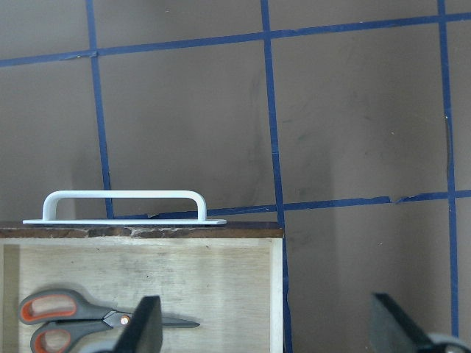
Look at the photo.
my fingertips and the handle seen at x=54, y=304: how far apart?
Options: 32.2 cm | 215.6 cm | 60.6 cm | 114.4 cm

32.2 cm

